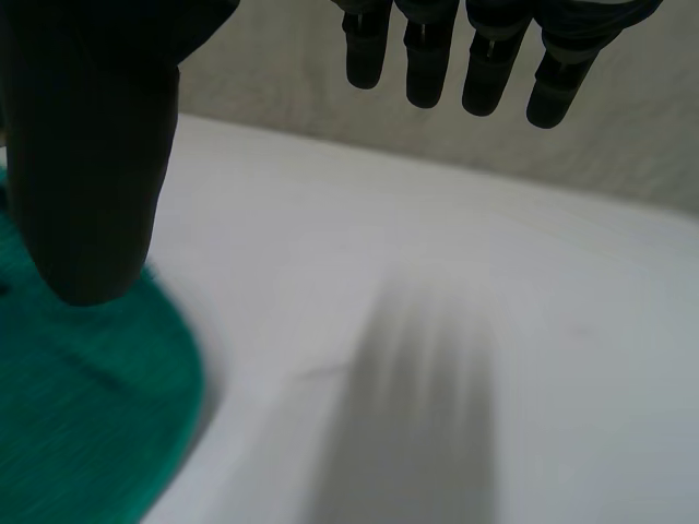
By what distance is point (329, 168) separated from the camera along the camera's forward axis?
61.0 cm

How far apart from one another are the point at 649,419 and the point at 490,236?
0.804 ft

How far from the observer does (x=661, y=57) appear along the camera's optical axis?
21.87 inches

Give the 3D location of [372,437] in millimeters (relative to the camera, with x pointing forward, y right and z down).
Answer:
(238, 15, 99)

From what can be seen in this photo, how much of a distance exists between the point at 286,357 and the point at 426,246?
211 millimetres

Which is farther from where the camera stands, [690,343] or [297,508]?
[690,343]

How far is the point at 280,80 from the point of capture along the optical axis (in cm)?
71.3

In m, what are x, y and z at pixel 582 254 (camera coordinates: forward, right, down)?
(0.460, 0.255, -0.004)

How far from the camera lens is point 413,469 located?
22.3 cm

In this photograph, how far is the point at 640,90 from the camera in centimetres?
57.8

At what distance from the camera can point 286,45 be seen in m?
0.68

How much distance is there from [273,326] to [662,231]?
527 millimetres

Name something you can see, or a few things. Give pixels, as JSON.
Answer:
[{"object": "towel", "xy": [78, 415]}]

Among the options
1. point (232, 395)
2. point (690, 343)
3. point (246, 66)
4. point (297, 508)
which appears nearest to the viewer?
point (297, 508)

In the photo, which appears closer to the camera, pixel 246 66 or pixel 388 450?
pixel 388 450

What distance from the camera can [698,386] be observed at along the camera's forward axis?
0.980ft

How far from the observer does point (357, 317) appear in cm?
32.6

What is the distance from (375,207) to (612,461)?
0.34 metres
